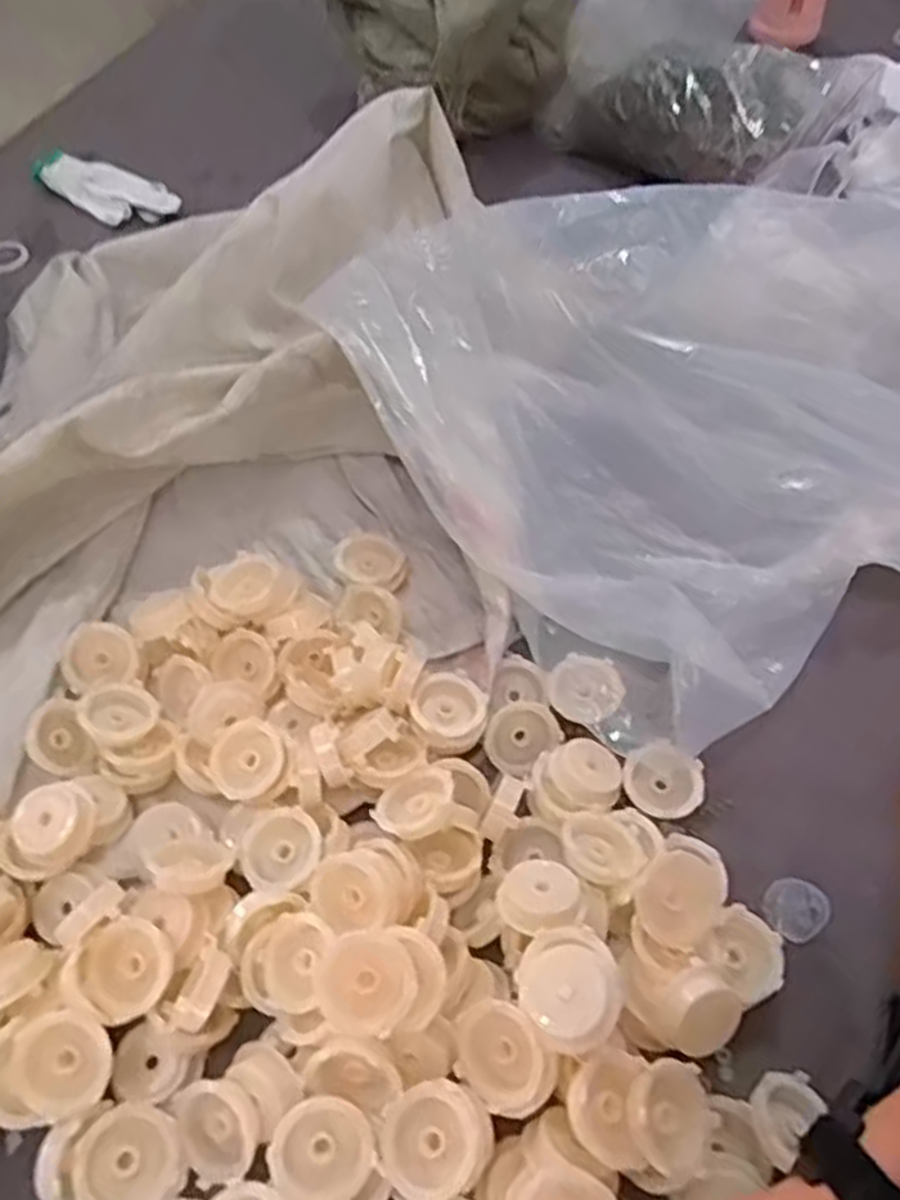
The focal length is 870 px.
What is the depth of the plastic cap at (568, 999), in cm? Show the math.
Endpoints: (568, 926), (568, 1054)
Real size ≈ 7.1 cm
Apparent size = 1054 − 926 = 128 px
Depth = focal length × real size / apparent size = 870 × 7.1 / 128 = 48.3 cm
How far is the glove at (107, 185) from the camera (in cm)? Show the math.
Endpoints: (37, 163), (172, 217)
Real size ≈ 18.0 cm
Apparent size = √((172 − 37)² + (217 − 163)²) = 145 px
Depth = focal length × real size / apparent size = 870 × 18.0 / 145 = 108.0 cm
